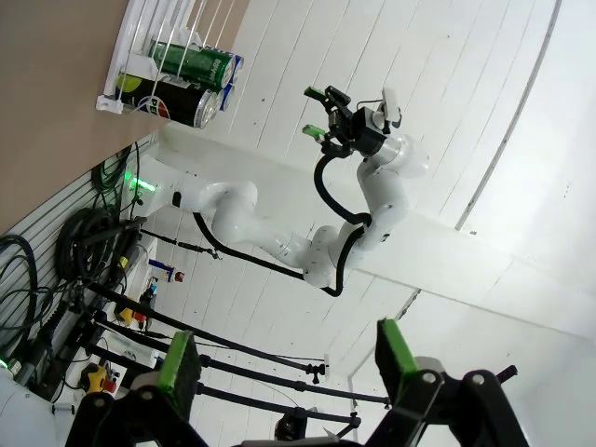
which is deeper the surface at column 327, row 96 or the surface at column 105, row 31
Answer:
the surface at column 327, row 96
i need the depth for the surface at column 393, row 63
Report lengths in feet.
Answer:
around 6 feet
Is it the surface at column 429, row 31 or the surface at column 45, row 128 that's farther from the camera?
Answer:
the surface at column 429, row 31
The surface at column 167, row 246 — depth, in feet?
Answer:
around 8 feet
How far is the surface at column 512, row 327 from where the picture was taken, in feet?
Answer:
around 10 feet
